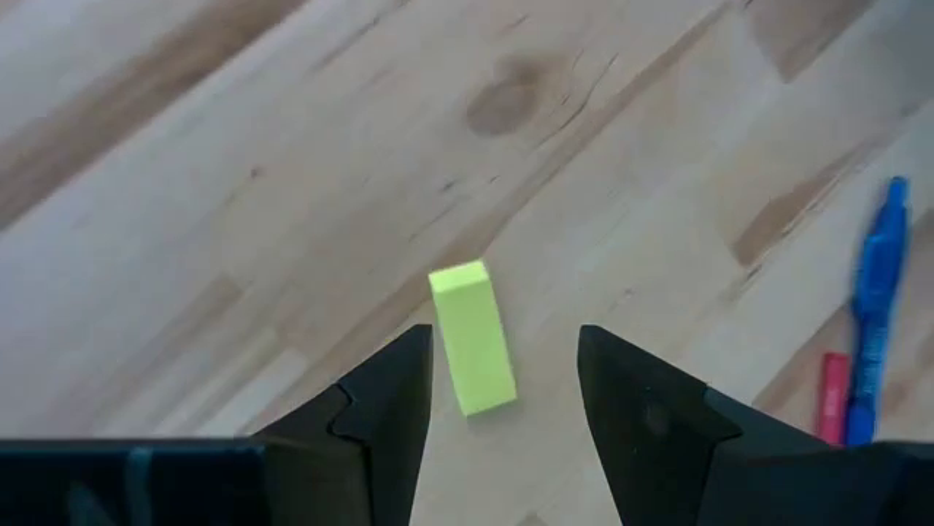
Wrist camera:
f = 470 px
[INFO] forward gap from fingertips along the gripper's axis to the blue pen: 8.6 cm
[INFO] fingers to the yellow eraser forward along the gripper's axis: 4.8 cm
[INFO] lateral gap from the gripper to the yellow eraser: Left: 1.0 cm
[INFO] required lateral move for the blue pen: Right
